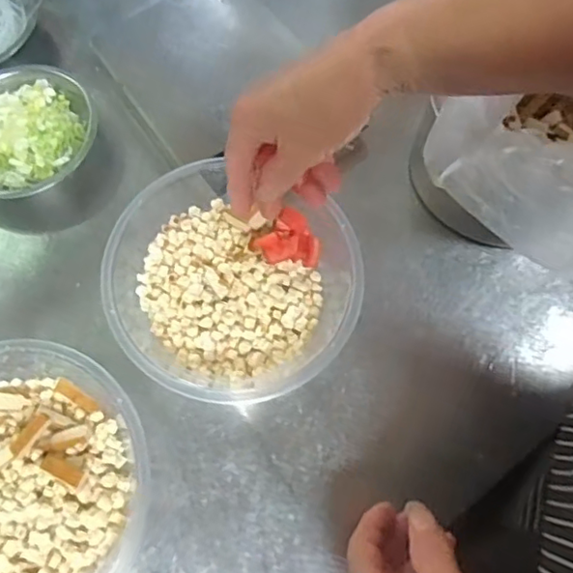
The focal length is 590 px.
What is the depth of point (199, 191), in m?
0.39
